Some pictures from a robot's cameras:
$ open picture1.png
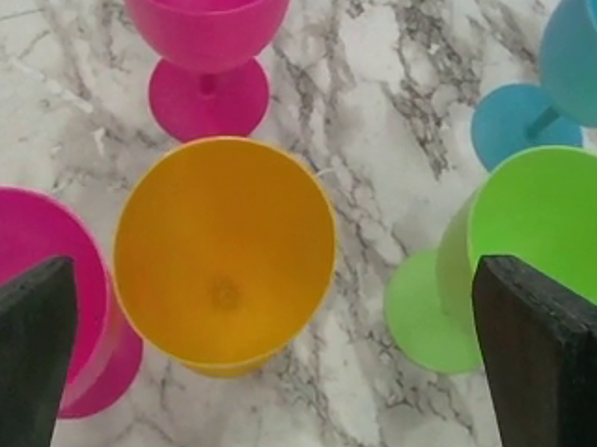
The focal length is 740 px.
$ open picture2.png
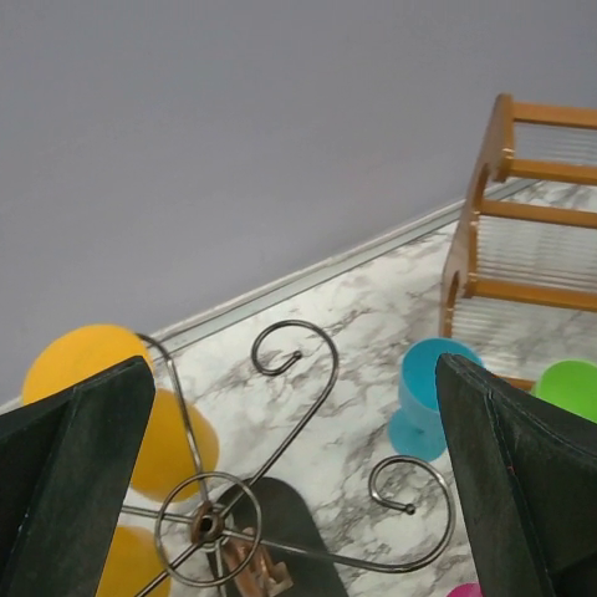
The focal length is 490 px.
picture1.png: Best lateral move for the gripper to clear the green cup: left.
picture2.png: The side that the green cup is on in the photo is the right.
